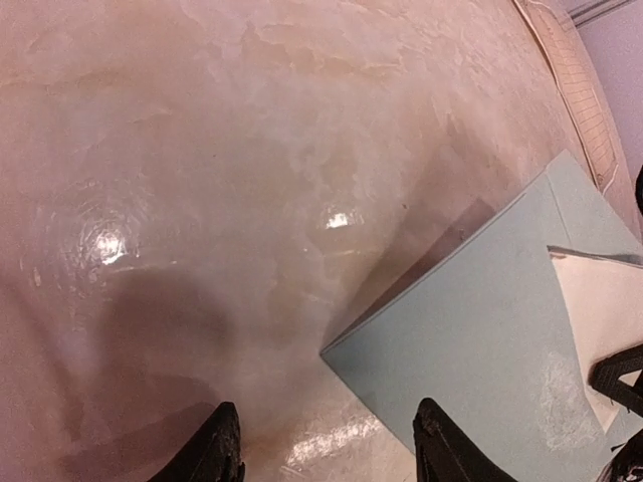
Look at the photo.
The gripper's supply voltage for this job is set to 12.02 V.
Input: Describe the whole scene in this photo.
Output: A glossy, beige-pink surface with a marbled look fills most of the view, with bright light reflections and soft shadows on it. A pale, flat-sided item with a sharp corner lies at the right, and dark ridged gripper tips show along the bottom edge. Another dark part enters from the right edge.
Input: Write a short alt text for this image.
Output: Dark gripper fingers reach over a shiny marbled surface near a pale, sharp-cornered item.
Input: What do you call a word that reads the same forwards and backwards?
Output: A palindrome
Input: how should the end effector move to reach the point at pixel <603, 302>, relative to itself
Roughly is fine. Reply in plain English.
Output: Approximately 135 millimeters to the right, 2 millimeters up and 43 millimeters forward.
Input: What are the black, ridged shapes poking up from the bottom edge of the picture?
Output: Gripper fingertips
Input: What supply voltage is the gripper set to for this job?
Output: 12.02 V
